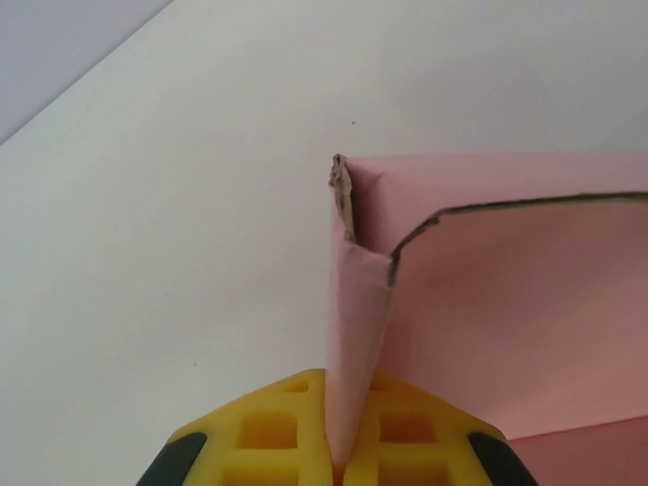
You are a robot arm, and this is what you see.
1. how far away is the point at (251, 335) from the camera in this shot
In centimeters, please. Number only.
27.9
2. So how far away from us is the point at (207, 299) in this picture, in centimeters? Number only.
30.0
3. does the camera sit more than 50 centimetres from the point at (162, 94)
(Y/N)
N
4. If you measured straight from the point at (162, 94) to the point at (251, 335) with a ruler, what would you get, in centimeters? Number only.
23.1
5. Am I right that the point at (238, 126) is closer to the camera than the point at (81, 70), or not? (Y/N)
Y
